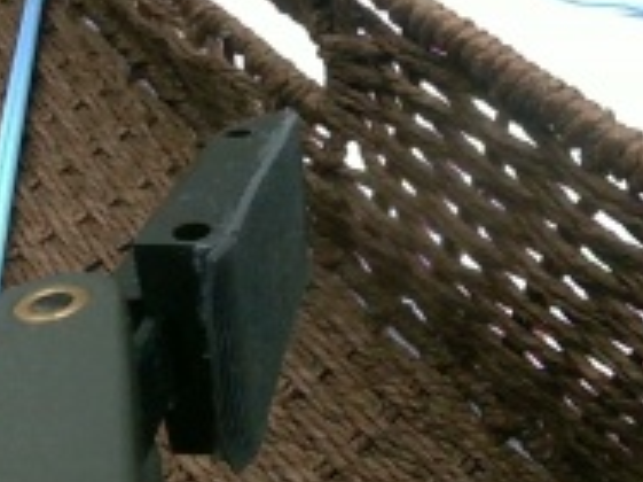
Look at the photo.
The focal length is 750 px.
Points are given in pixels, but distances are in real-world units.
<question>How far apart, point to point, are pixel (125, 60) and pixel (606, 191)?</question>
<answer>That's roughly 23.6 centimetres.</answer>
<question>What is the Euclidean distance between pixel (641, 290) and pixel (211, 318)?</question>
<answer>About 9.9 centimetres.</answer>
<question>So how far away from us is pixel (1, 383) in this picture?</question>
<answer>Roughly 7.0 centimetres from the viewpoint.</answer>
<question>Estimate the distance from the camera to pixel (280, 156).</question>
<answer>Close to 10.3 centimetres.</answer>
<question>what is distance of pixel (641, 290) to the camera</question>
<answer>About 14.5 centimetres.</answer>
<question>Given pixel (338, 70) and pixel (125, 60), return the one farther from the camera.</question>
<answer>Pixel (125, 60) is more distant.</answer>
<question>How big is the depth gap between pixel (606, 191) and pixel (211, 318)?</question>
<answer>Pixel (606, 191) is 5.9 centimetres farther back.</answer>
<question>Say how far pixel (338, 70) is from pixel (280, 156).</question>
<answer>It comes to 10.6 centimetres.</answer>
